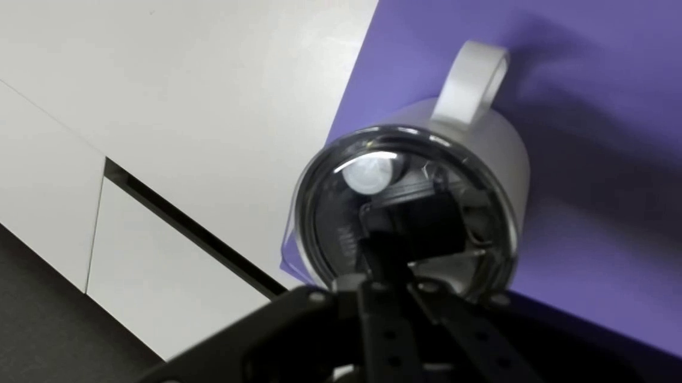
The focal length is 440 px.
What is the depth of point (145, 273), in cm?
41.6
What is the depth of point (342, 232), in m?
0.181
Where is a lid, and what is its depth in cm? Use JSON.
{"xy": [394, 182], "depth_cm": 16.4}
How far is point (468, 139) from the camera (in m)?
0.155
